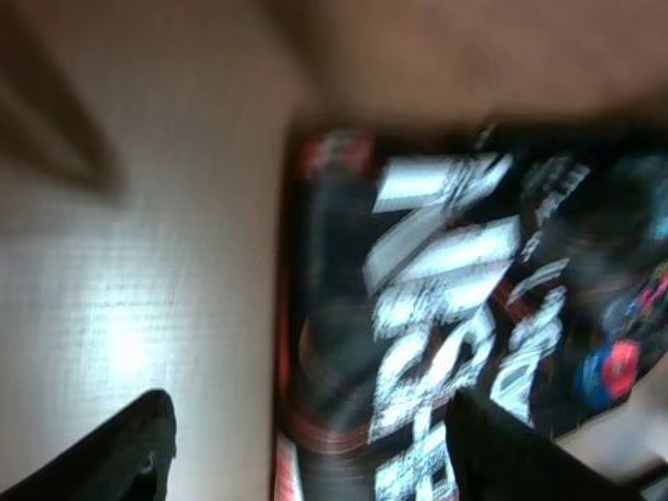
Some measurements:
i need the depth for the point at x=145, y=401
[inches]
3.2 inches.
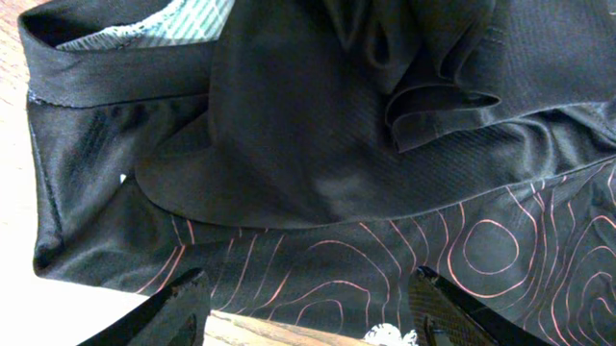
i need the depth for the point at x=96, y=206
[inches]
4.1 inches.
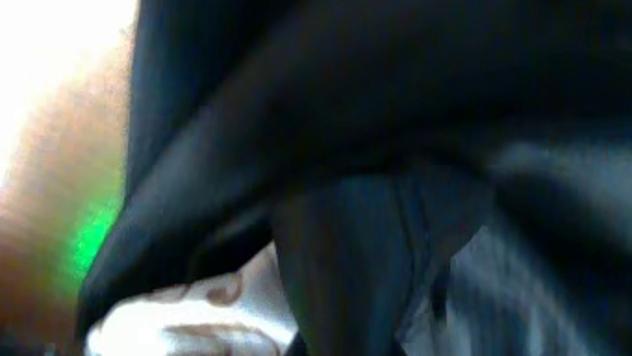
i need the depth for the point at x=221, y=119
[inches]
3.7 inches.
